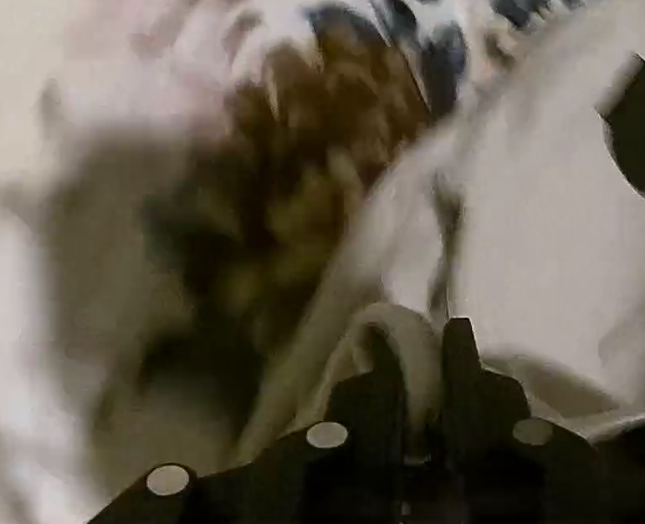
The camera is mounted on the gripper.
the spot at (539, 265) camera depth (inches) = 9.1
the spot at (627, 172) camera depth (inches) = 10.7
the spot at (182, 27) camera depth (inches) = 7.2
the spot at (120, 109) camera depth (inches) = 6.8
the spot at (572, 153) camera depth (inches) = 9.9
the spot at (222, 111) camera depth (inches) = 7.4
